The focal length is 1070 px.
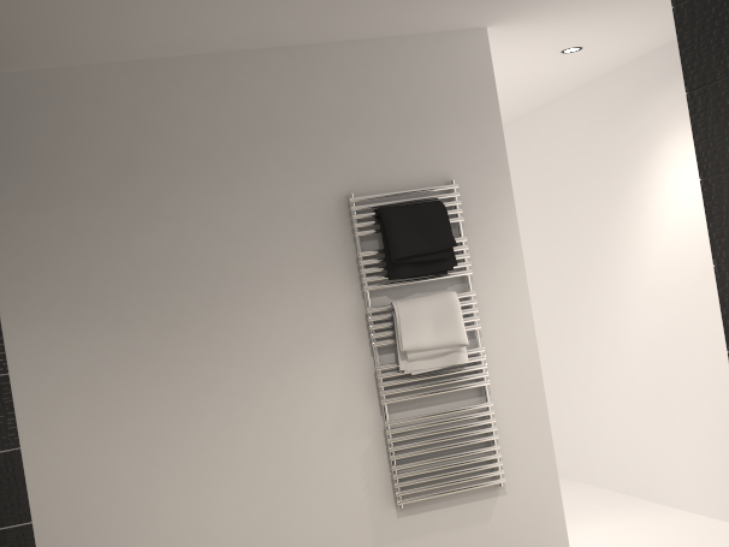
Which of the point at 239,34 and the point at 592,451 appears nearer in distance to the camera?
the point at 239,34

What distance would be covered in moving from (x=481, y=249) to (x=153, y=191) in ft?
4.52

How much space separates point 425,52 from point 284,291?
1.17m

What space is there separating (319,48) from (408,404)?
150 centimetres

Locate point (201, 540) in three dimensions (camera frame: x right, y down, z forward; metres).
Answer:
(-0.63, 1.03, 4.09)

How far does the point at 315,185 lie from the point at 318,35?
592mm

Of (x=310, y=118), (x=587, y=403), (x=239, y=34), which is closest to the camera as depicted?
(x=239, y=34)

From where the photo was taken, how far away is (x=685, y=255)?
5.69 meters

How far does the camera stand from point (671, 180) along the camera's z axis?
571 cm

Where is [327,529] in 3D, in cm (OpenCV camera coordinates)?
(-15, 102, 423)

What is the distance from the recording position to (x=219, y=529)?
4.11 meters

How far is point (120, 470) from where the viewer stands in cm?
403

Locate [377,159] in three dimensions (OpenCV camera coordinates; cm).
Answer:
(5, -47, 438)

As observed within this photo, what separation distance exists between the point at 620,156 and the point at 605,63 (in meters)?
0.59

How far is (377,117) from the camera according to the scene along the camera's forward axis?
14.4ft

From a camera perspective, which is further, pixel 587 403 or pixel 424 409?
pixel 587 403

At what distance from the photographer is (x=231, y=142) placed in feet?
13.8

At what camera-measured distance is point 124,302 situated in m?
4.07

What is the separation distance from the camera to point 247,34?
4029 mm

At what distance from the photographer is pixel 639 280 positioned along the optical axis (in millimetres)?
6164

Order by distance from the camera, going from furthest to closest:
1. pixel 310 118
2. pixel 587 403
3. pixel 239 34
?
pixel 587 403
pixel 310 118
pixel 239 34

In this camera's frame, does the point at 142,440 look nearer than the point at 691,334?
Yes

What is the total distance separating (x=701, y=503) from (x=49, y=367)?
145 inches
